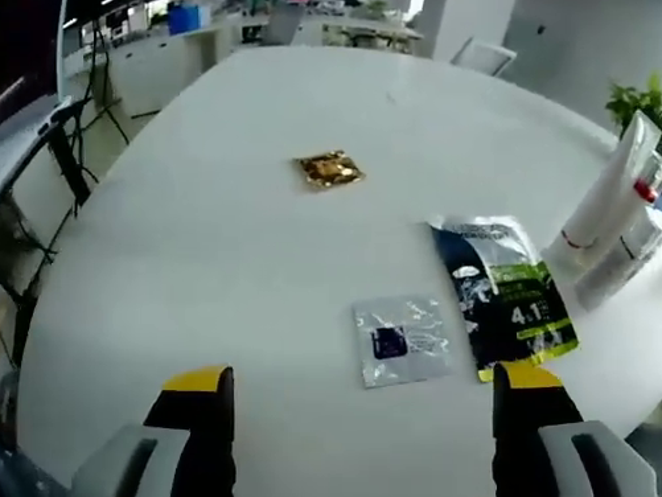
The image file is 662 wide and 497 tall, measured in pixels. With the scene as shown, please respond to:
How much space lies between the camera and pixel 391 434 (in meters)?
0.140

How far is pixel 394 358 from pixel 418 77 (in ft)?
2.328

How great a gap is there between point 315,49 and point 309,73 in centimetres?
33.7

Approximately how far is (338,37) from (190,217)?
14.324 ft

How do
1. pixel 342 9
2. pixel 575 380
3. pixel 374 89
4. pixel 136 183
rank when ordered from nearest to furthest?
pixel 575 380 → pixel 136 183 → pixel 374 89 → pixel 342 9

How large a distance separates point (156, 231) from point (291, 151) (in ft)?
0.591

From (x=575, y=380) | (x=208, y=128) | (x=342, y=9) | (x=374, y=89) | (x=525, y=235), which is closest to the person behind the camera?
(x=575, y=380)

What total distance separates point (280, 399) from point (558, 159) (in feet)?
2.052

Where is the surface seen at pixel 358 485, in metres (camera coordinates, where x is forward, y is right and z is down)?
(0.119, 0.012, 0.138)

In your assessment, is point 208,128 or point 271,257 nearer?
point 271,257

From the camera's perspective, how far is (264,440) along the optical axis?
13.5cm

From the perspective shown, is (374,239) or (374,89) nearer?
(374,239)

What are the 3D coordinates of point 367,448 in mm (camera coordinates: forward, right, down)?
(135, 19, 119)

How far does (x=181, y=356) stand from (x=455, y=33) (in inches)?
113.19

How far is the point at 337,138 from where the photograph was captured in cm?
34.7

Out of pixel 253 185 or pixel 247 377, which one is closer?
pixel 247 377

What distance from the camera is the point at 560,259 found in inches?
8.82

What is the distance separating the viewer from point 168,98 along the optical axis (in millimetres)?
1959

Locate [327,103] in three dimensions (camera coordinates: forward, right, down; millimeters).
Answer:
(425, -10, -242)

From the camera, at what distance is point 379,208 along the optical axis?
26.4 centimetres

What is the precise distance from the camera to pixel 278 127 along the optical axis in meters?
0.361

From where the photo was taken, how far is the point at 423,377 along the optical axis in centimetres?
16.4

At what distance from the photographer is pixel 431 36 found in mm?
1928
